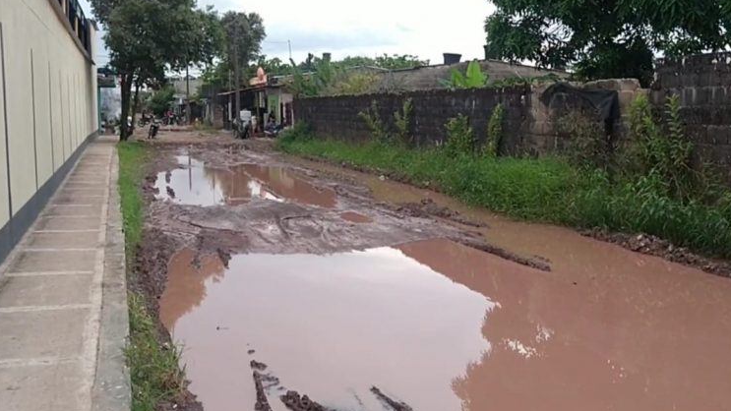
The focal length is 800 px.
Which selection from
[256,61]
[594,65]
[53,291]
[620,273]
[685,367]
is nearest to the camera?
[685,367]

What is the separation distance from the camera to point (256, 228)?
1063 cm

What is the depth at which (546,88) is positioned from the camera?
12.9m

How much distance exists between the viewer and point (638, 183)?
9679 millimetres

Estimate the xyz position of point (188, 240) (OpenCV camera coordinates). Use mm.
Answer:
(-2132, 421, 9825)

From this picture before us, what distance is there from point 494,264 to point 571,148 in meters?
3.80

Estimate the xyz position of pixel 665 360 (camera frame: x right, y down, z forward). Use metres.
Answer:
(2.04, 1.05, 5.31)

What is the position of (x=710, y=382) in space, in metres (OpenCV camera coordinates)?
(2.15, 1.11, 4.85)

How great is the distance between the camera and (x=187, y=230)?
34.5 feet

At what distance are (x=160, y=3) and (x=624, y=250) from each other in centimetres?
2578

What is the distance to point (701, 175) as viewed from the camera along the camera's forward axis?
9152 mm

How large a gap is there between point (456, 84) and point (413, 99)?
1123 mm

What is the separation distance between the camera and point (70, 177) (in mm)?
16117

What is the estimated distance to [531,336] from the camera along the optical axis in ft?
19.5

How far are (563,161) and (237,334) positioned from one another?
22.9 ft

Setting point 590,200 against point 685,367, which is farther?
point 590,200

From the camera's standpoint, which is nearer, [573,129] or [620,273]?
[620,273]

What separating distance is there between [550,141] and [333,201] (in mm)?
3792

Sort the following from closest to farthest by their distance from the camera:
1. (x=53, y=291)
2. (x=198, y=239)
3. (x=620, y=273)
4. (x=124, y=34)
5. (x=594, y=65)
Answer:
(x=53, y=291), (x=620, y=273), (x=198, y=239), (x=594, y=65), (x=124, y=34)

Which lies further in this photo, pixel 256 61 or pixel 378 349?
pixel 256 61

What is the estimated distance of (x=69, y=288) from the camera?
6.40 m

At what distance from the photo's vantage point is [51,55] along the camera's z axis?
14.3m

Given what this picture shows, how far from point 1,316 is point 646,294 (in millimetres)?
5215
